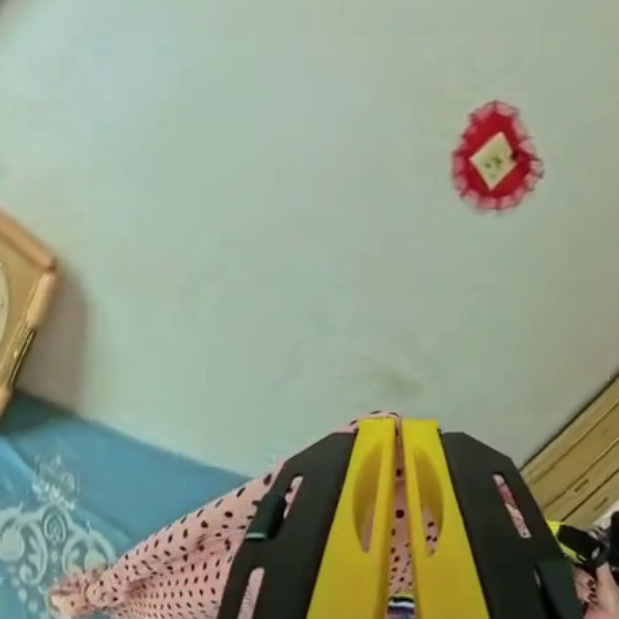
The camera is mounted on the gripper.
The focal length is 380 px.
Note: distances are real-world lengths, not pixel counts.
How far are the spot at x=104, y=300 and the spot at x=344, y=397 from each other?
29.2 inches.
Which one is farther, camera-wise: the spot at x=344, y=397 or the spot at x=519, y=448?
The spot at x=519, y=448.
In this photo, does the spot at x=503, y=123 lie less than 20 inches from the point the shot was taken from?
No.
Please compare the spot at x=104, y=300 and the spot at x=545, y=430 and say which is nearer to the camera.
The spot at x=104, y=300.
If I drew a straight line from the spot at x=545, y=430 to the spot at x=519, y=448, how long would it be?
7.7 inches.
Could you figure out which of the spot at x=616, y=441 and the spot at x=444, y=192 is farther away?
The spot at x=616, y=441.
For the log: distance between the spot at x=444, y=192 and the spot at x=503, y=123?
9.9 inches.
